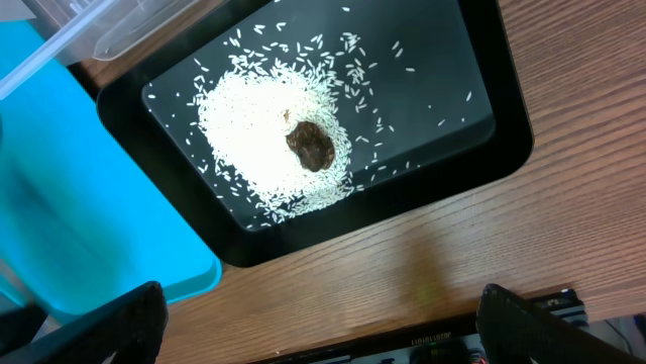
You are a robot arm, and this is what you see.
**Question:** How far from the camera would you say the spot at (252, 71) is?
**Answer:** 24.8 cm

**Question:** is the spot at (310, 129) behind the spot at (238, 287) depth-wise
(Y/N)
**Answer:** N

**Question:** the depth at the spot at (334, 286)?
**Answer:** 36.0 cm

